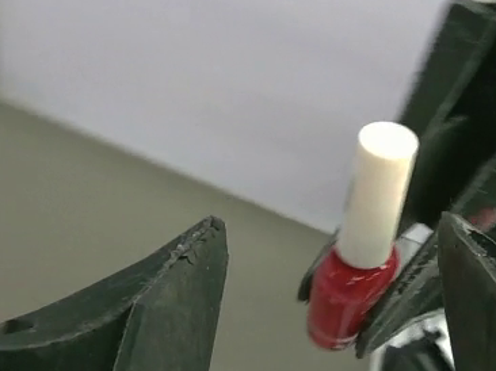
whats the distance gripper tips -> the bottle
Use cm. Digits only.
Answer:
2
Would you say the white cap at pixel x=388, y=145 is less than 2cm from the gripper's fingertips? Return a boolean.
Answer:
False
